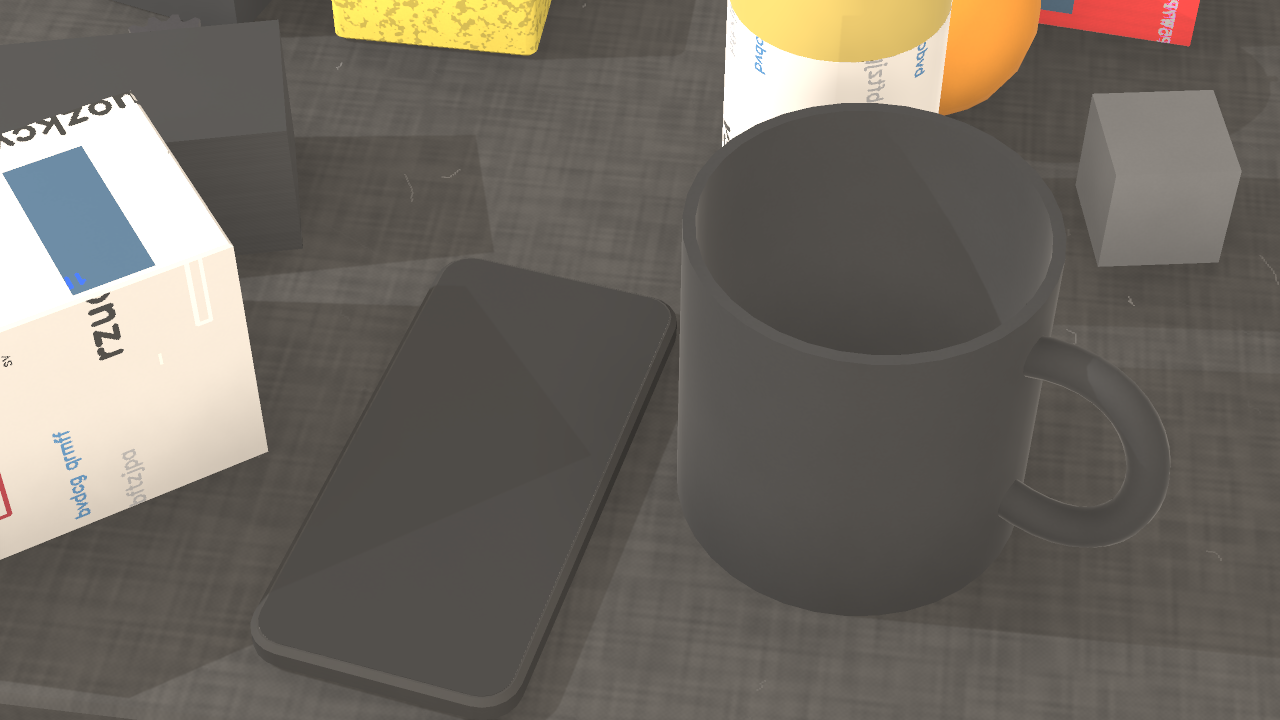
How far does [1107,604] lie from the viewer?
0.569m

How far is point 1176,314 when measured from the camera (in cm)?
63.8

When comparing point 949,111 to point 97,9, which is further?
point 97,9

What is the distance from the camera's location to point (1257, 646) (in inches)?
22.07

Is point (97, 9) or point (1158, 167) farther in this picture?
point (97, 9)

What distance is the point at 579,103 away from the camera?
2.294 feet

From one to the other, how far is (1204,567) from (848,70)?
0.151 metres

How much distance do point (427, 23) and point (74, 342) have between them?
20.4 cm

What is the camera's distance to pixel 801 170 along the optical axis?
1.875 ft

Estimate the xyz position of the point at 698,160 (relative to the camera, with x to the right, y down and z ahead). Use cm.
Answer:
(1.7, -5.8, 68.2)

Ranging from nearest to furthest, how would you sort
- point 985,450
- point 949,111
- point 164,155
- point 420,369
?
point 985,450, point 164,155, point 420,369, point 949,111

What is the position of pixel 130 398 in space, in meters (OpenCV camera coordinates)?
(-0.123, 0.009, 0.564)

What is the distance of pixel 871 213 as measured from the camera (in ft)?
1.918

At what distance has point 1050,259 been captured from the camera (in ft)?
1.740

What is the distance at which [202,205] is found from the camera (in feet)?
1.829

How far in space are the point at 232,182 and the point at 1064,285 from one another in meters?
0.231

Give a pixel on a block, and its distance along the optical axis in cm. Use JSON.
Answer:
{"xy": [1157, 178], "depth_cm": 62.8}

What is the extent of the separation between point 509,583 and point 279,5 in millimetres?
250
